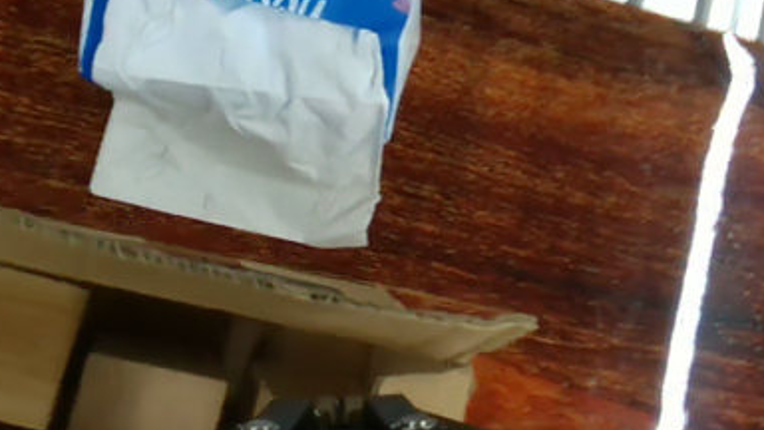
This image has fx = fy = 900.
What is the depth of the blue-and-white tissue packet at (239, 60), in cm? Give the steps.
Actual size ~ 14.3 cm
Opposite edges: (83, 20), (398, 101)
Size in the image = sqrt((398 - 83)**2 + (101 - 20)**2) = 325 px
Depth = focal length * actual size / size in the image = 900 * 14.3 / 325 = 39.6 cm
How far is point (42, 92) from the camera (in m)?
0.430
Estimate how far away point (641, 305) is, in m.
0.495
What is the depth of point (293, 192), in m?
0.447
